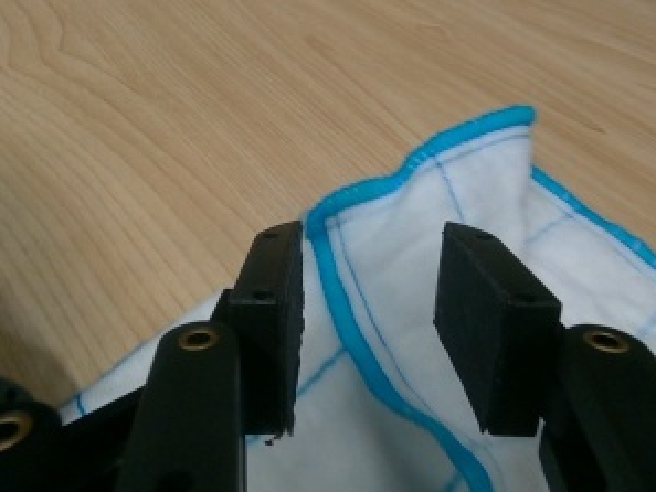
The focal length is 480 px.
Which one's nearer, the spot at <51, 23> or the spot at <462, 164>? the spot at <462, 164>
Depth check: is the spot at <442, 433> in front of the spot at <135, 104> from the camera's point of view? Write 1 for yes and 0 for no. 1
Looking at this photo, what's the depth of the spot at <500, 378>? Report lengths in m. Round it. roughly 0.07 m
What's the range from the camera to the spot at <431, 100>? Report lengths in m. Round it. roughly 0.23 m
